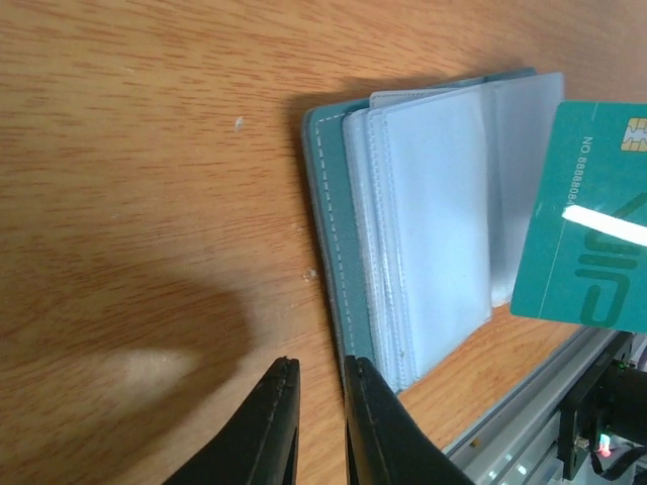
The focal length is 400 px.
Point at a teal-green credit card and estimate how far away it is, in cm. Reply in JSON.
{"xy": [582, 270], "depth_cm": 14.7}
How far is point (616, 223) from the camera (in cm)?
14.1
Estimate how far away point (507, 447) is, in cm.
24.1
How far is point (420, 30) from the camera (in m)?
0.136
